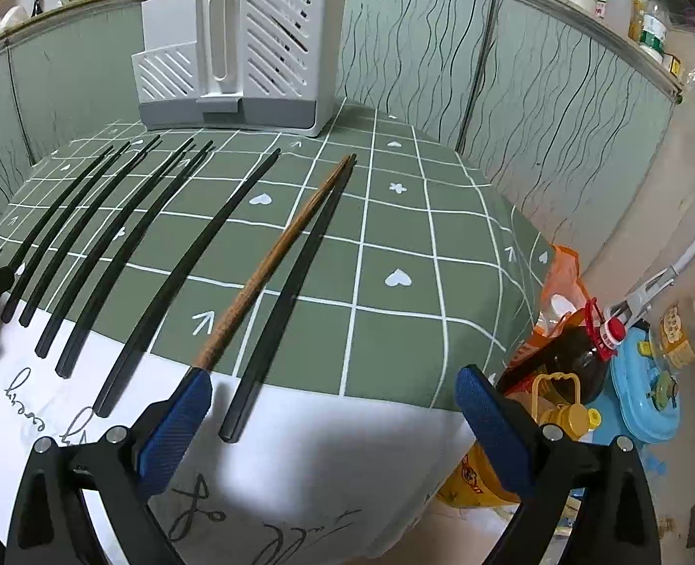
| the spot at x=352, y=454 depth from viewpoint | 10.8 cm. |
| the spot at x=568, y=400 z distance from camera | 37.2 cm. |
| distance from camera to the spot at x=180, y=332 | 13.3 cm. |
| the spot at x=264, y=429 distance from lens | 10.9 cm. |
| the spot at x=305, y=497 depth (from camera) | 9.4 cm. |
